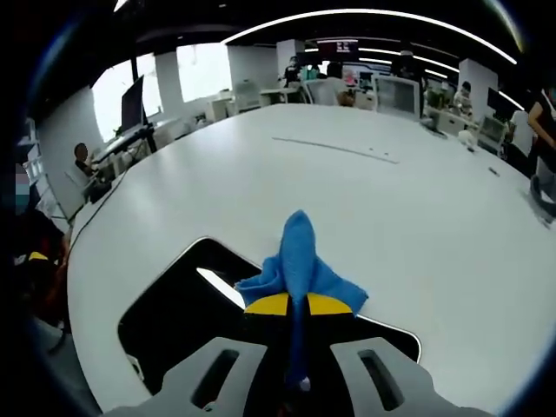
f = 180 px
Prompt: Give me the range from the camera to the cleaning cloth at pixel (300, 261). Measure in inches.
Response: 4.7 inches

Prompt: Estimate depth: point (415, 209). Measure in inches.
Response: 7.8 inches

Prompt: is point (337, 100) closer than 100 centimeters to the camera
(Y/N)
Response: N

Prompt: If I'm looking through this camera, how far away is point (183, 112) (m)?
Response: 3.733 meters

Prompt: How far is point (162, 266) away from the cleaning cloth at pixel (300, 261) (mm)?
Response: 152 millimeters

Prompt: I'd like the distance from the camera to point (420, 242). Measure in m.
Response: 0.158 meters

